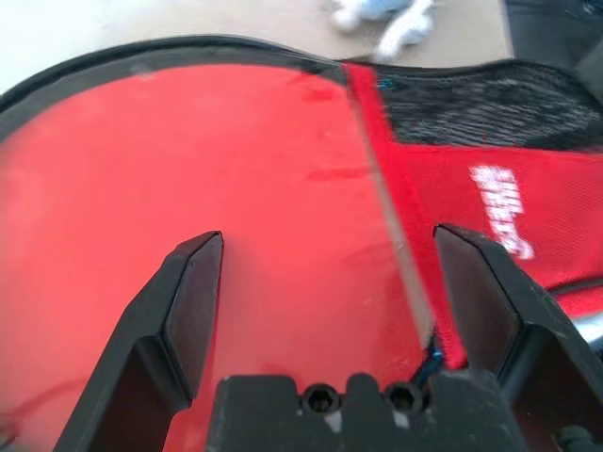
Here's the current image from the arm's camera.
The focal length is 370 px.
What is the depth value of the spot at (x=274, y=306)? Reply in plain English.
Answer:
The spot at (x=274, y=306) sits about 4.9 inches away.
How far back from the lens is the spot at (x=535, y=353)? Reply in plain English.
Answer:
It's roughly 2.9 inches from the lens.
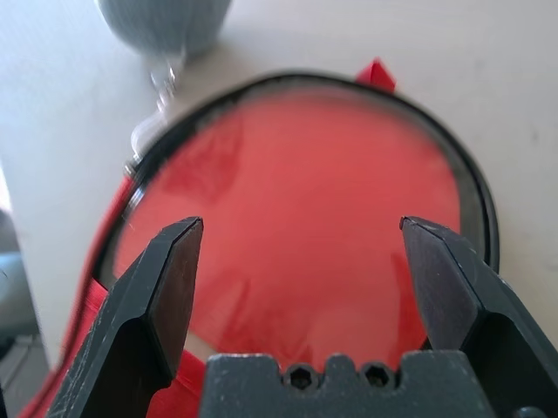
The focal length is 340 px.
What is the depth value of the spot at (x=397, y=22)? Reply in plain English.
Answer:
The spot at (x=397, y=22) sits about 9.9 inches away.
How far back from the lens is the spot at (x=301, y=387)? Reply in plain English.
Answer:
It's roughly 2.4 inches from the lens.
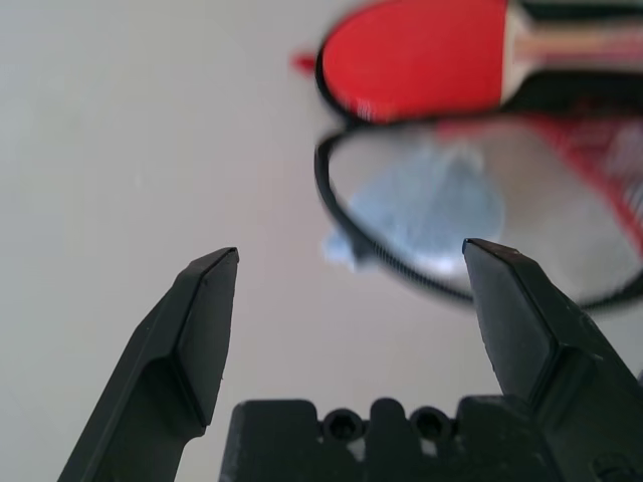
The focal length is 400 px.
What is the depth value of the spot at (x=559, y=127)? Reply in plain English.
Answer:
The spot at (x=559, y=127) sits about 11.2 inches away.
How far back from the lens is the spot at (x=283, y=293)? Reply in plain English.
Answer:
It's roughly 10.9 inches from the lens.
